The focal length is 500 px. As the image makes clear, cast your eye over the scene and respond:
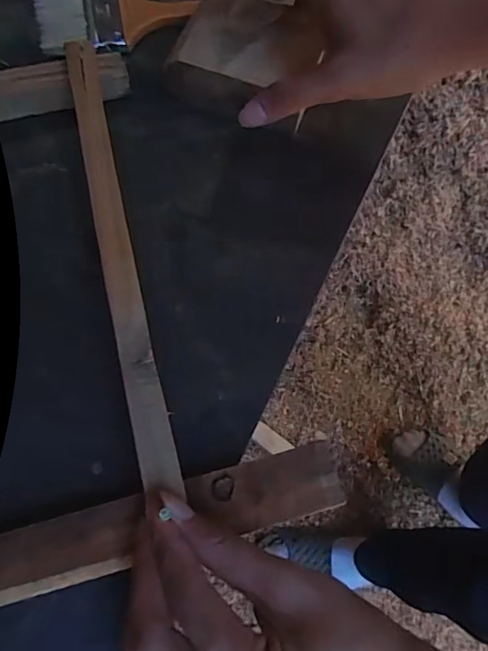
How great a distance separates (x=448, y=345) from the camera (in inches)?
41.41

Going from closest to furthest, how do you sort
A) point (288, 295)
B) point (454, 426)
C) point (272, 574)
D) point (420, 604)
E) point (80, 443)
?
point (272, 574) < point (80, 443) < point (288, 295) < point (420, 604) < point (454, 426)

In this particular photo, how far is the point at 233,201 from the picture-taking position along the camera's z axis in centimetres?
36.1

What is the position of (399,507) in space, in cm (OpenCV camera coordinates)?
(30.7, 36.0, 99.6)

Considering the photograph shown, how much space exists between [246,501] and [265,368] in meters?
0.081

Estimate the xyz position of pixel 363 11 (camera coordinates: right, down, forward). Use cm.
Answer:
(6.9, -18.2, 29.2)

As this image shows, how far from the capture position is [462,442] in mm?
1031

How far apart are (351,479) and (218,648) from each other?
86.9cm

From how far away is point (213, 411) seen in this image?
11.92 inches

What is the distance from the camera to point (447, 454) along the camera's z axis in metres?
0.991

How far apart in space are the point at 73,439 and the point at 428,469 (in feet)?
2.929

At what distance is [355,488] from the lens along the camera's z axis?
100.6 cm

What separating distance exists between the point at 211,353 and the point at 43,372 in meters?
0.103

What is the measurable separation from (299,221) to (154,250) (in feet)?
0.338

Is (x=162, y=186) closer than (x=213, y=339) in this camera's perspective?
No

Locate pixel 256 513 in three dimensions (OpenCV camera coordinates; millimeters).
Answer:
(7, 98, 262)

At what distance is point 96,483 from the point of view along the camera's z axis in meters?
0.282

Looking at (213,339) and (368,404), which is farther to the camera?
(368,404)

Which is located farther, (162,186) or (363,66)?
(162,186)

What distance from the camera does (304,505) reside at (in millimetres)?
264

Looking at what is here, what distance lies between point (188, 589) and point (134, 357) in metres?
0.120

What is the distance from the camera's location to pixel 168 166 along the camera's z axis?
37.2cm

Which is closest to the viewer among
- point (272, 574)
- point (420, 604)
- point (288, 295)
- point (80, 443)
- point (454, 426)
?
point (272, 574)
